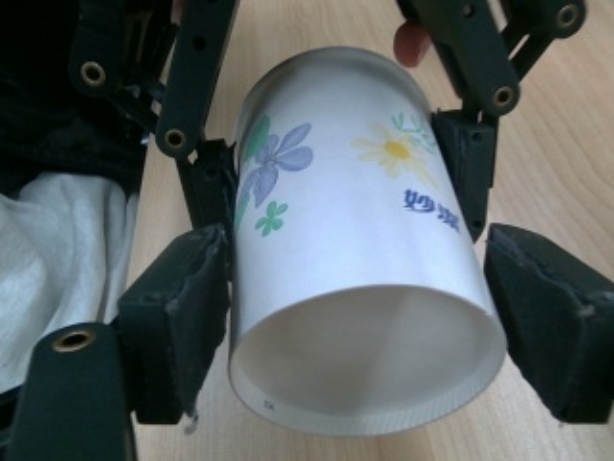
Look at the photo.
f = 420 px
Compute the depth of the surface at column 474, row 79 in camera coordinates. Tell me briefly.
About 4.1 in from the camera.
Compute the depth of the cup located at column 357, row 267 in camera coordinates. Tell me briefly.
About 2.4 in from the camera.
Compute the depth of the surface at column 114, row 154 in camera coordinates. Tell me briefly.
About 10.9 in from the camera.
